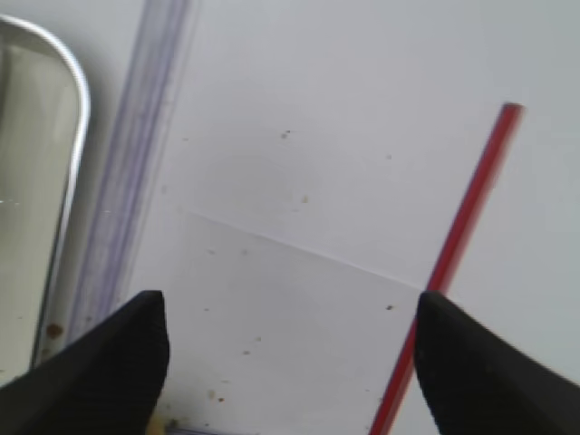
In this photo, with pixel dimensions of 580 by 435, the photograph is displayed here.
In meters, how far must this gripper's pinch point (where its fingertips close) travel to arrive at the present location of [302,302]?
0.12

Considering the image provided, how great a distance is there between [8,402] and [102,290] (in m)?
0.16

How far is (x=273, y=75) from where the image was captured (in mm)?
204

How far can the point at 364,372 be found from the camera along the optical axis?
249mm

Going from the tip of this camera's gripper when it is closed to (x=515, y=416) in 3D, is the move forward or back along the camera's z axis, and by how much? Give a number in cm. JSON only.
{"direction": "back", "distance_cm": 4.9}

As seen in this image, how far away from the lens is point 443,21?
0.20m

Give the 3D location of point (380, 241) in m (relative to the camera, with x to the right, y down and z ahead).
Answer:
(0.046, 0.020, 0.230)

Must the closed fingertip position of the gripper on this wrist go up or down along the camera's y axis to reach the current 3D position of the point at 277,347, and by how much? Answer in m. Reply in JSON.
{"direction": "down", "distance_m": 0.045}

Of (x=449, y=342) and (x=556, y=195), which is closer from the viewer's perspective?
(x=449, y=342)

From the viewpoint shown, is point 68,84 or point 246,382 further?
point 246,382

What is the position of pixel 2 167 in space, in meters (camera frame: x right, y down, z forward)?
(-0.131, -0.017, 0.202)

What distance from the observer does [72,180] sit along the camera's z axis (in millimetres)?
202

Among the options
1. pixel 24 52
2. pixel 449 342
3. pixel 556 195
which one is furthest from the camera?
pixel 556 195

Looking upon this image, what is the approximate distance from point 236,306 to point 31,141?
0.12 metres

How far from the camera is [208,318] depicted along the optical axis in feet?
0.76

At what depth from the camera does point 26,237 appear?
0.21 metres

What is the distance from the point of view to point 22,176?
0.20 metres

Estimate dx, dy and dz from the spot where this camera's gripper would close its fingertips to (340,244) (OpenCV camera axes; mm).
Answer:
(25, -12, 109)

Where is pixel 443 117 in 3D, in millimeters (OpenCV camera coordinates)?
(74, -42, 217)

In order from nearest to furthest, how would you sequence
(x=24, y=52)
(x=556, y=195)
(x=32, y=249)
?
(x=24, y=52), (x=32, y=249), (x=556, y=195)

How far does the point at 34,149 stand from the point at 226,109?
8.7 cm

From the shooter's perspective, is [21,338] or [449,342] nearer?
[449,342]

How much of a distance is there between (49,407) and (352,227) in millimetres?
174

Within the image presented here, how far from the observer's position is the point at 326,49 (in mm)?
203

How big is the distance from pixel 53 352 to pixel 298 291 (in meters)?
0.13

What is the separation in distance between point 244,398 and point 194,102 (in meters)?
0.16

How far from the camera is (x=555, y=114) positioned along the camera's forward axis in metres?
0.22
